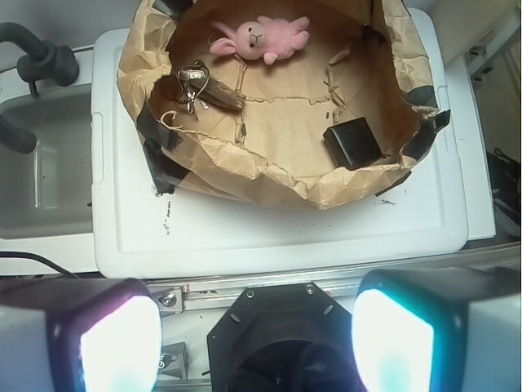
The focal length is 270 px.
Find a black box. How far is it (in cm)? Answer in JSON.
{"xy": [353, 142], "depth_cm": 26.9}
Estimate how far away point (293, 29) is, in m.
0.283
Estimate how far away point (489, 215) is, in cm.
28.9
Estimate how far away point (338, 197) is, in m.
0.188
